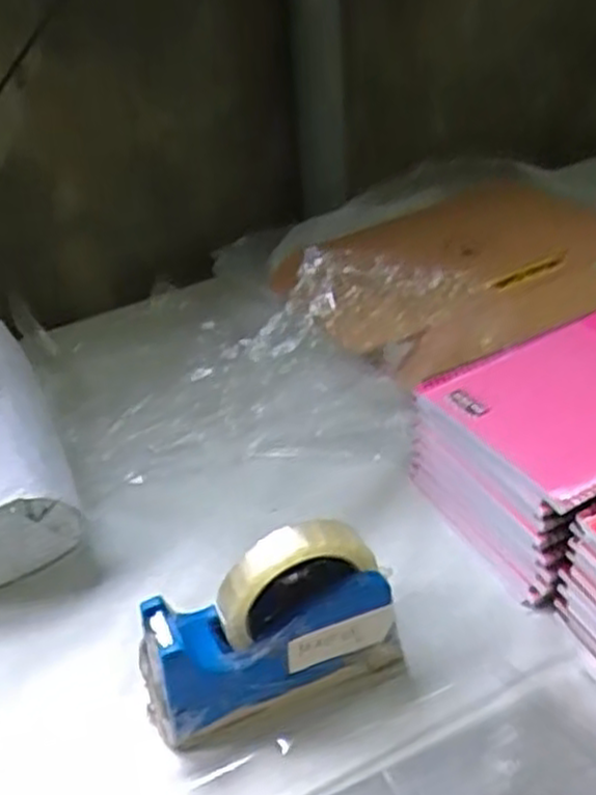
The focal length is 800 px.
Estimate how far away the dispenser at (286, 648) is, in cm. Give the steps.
Edge pixels: (142, 676), (384, 575)
Real span: about 16.2 cm
Span in the image = sqrt((384 - 142)^2 + (676 - 575)^2) = 262 px
Depth = focal length * real span / span in the image = 800 * 16.2 / 262 = 49.5 cm
